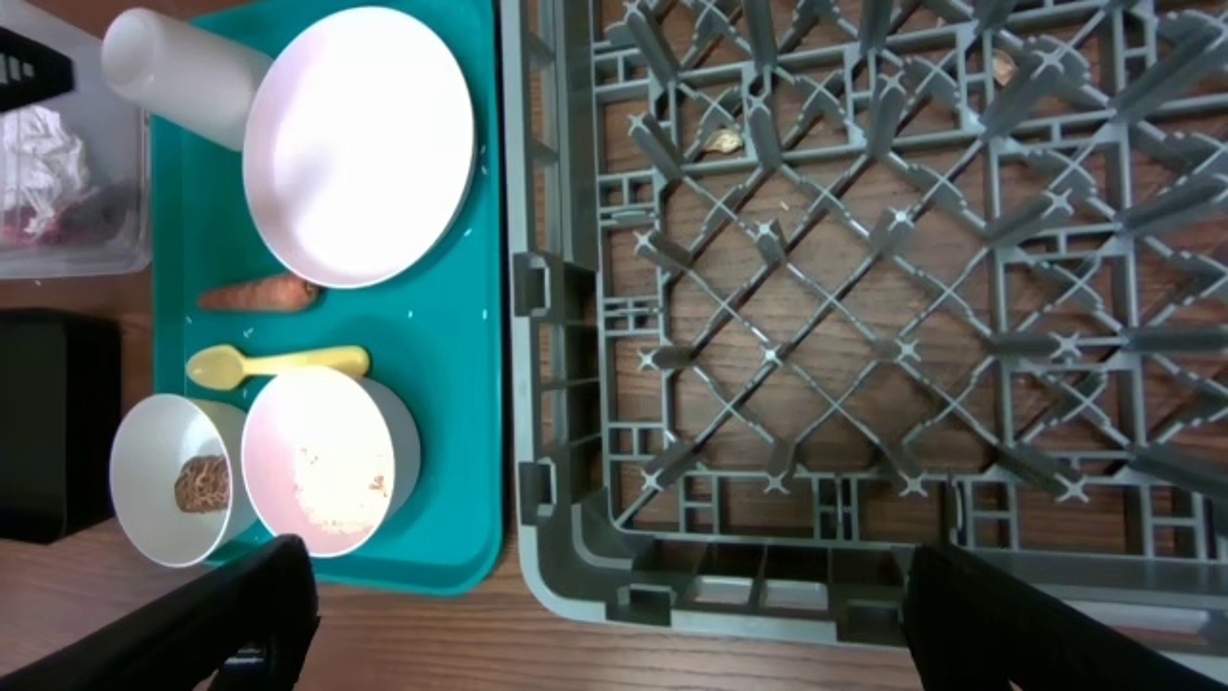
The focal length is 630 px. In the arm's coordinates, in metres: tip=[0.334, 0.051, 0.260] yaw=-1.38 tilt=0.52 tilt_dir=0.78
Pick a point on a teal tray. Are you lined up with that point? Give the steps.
Teal tray: at (425, 319)
Spot straight below the gripper: (752, 404)
Gap right in the image ≈ -0.214 m
Gap up in the image ≈ 0.047 m
Image right, in the arm's axes = (cos(yaw), sin(yaw)) = (cos(-1.38), sin(-1.38)) = (0.190, -0.982)
Image up, in the arm's axes = (-sin(yaw), cos(yaw)) = (0.982, 0.190)
Move = gap right · image right + gap up · image up = -0.214 · (0.190, -0.982) + 0.047 · (0.982, 0.190) = (0.005, 0.219) m
New position = tip + move = (0.334, 0.051) + (0.005, 0.219) = (0.339, 0.270) m
Distance to move = √(0.005² + 0.219²) = 0.219 m
Lined up (within 0.02 m)? 0.219 ≥ 0.02, so no
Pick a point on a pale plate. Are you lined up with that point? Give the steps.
Pale plate: at (359, 121)
Spot straight below the gripper: (752, 404)
Gap right in the image ≈ -0.266 m
Gap up in the image ≈ 0.184 m
Image right, in the arm's axes = (cos(yaw), sin(yaw)) = (cos(-1.38), sin(-1.38)) = (0.190, -0.982)
Image up, in the arm's axes = (-sin(yaw), cos(yaw)) = (0.982, 0.190)
Move = gap right · image right + gap up · image up = -0.266 · (0.190, -0.982) + 0.184 · (0.982, 0.190) = (0.130, 0.296) m
New position = tip + move = (0.334, 0.051) + (0.130, 0.296) = (0.464, 0.347) m
Distance to move = √(0.130² + 0.296²) = 0.323 m
Lined up (within 0.02 m)? 0.323 ≥ 0.02, so no
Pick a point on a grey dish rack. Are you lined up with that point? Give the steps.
Grey dish rack: at (1060, 121)
Spot straight below the gripper: (752, 404)
Gap right in the image ≈ 0.142 m
Gap up in the image ≈ 0.141 m
Image right, in the arm's axes = (cos(yaw), sin(yaw)) = (cos(-1.38), sin(-1.38)) = (0.190, -0.982)
Image up, in the arm's axes = (-sin(yaw), cos(yaw)) = (0.982, 0.190)
Move = gap right · image right + gap up · image up = 0.142 · (0.190, -0.982) + 0.141 · (0.982, 0.190) = (0.165, -0.113) m
New position = tip + move = (0.334, 0.051) + (0.165, -0.113) = (0.499, -0.062) m
Distance to move = √(0.165² + (-0.113)²) = 0.200 m
Lined up (within 0.02 m)? 0.200 ≥ 0.02, so no
